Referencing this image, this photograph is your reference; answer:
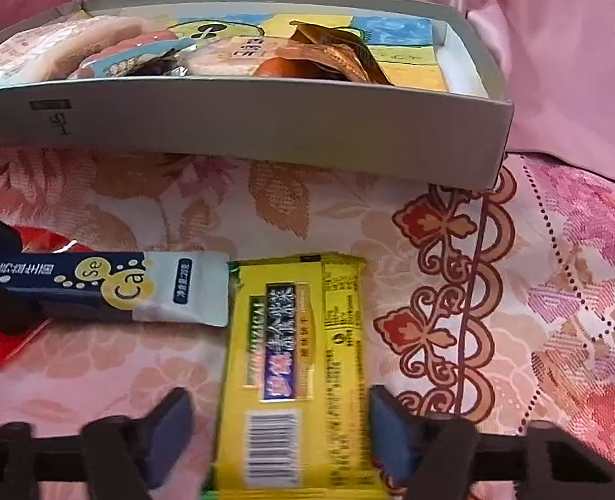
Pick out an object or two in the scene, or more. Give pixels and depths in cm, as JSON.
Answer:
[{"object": "grey box", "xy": [210, 121], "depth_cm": 16.2}, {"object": "yellow snack bar", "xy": [305, 390], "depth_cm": 14.6}]

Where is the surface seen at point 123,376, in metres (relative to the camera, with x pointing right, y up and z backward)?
(-0.069, -0.047, -0.159)

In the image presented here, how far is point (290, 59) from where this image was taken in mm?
166

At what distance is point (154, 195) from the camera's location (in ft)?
0.696

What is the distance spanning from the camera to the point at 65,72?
218 millimetres

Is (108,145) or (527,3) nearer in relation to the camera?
(108,145)

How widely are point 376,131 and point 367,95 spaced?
14 mm

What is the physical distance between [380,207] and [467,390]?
8.1 cm

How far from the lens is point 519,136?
0.214 metres

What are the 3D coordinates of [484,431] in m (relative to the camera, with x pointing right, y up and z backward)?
(0.064, -0.063, -0.149)

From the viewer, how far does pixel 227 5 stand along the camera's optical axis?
14.00 inches

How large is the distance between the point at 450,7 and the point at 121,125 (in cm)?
28.0

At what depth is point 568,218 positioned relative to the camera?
172 mm

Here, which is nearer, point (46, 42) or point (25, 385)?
point (25, 385)

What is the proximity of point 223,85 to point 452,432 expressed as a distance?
0.127 m

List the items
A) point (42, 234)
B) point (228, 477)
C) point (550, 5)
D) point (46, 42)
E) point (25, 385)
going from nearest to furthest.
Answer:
point (228, 477) → point (25, 385) → point (42, 234) → point (46, 42) → point (550, 5)

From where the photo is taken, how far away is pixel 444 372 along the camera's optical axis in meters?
0.166

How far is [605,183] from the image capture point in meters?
0.185
